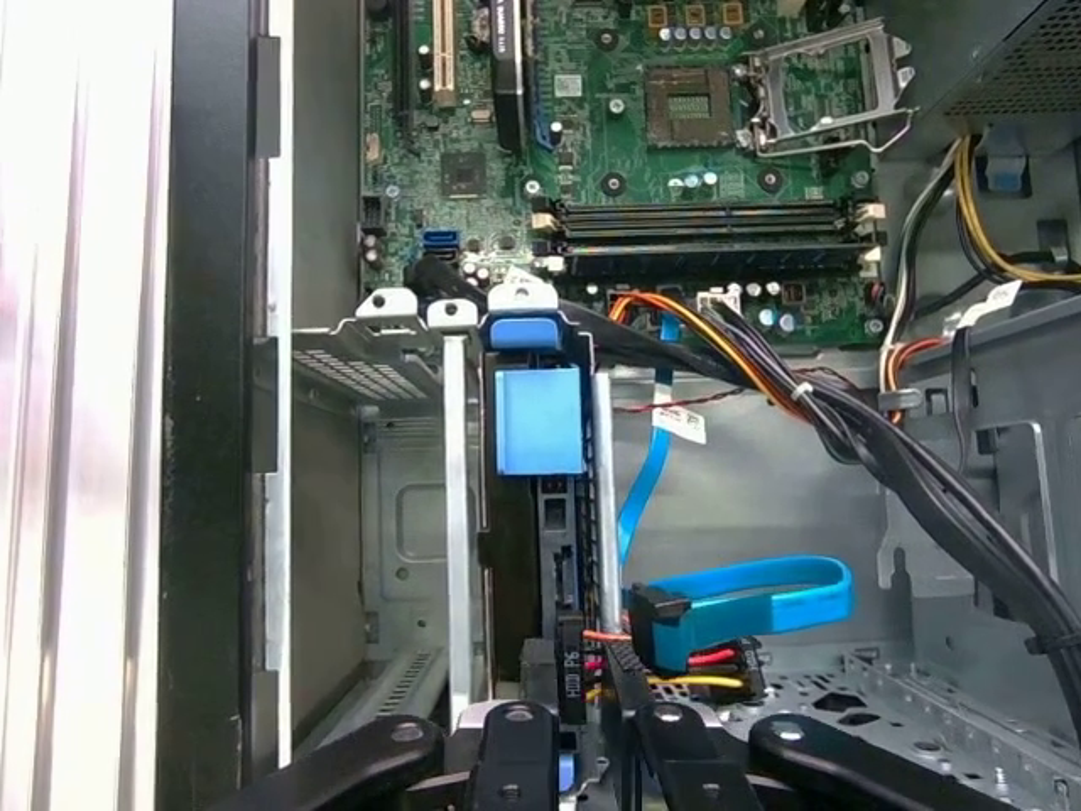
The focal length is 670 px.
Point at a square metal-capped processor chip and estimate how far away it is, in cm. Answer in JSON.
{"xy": [688, 100], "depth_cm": 32.7}
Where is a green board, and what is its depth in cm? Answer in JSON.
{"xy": [598, 58], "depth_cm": 33.1}
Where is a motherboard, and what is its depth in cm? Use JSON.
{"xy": [595, 147], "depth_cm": 32.6}
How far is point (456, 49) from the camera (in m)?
0.330
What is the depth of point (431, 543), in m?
0.324
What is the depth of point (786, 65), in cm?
32.8
